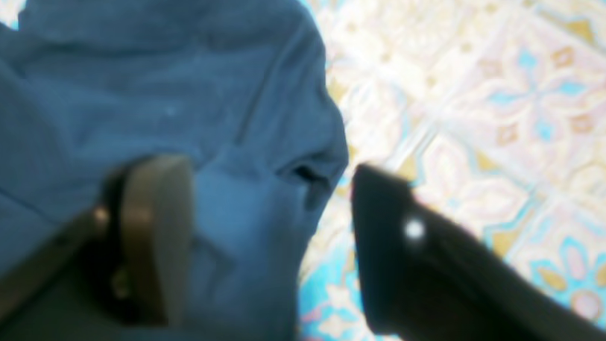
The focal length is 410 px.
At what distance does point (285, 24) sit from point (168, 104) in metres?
0.091

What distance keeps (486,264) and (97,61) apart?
10.39 inches

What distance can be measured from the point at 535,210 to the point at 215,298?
19.7 centimetres

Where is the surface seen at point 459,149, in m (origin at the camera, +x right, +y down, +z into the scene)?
(0.097, -0.012, 0.270)

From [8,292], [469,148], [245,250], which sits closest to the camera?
[8,292]

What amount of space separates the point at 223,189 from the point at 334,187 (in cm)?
7.0

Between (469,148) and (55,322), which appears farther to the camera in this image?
(469,148)

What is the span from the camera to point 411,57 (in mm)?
288

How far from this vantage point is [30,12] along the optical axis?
270 mm

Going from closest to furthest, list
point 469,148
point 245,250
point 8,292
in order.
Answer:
point 8,292, point 245,250, point 469,148

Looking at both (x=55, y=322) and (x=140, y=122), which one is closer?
(x=55, y=322)

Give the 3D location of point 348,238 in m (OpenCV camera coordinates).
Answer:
(0.027, 0.042, 0.252)

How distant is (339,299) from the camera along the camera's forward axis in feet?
0.815

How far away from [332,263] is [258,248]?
52 mm

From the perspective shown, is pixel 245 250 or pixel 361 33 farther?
pixel 361 33

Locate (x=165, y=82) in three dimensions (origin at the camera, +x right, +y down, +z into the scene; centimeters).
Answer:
(-8.8, -5.6, 25.8)

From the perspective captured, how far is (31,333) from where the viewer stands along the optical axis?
0.060m

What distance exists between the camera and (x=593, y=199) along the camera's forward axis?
0.260 metres

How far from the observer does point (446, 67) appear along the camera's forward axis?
28.5 centimetres

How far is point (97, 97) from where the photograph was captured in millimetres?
254

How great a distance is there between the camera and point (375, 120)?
0.277 m

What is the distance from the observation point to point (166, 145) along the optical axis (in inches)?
9.68

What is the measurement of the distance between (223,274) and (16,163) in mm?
151
